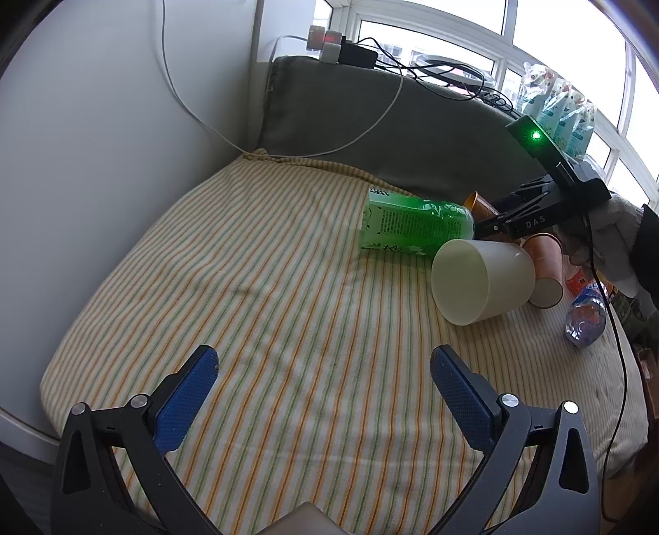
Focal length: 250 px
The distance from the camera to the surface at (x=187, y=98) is 0.257 metres.
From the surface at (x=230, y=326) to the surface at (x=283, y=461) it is 0.102 metres.
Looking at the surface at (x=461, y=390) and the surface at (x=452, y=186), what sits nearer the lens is the surface at (x=461, y=390).
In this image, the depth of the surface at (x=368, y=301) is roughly 0.212 metres.
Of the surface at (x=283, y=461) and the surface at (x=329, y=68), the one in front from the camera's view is the surface at (x=283, y=461).
